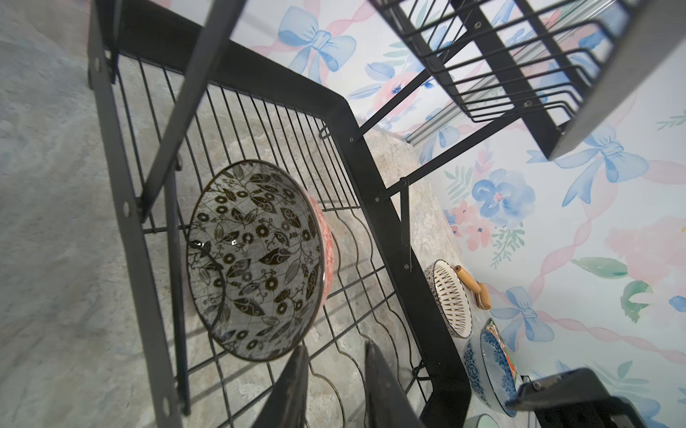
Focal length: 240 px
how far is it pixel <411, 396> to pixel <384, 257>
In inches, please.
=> ~6.4 inches.
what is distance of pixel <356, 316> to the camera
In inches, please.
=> ~11.4 inches.
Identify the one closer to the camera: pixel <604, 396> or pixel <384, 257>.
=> Pixel <604, 396>.
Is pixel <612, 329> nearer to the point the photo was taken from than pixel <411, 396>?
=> No.
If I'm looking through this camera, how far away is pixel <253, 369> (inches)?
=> ~7.5 inches.
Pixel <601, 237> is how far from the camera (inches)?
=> ~22.0 inches.
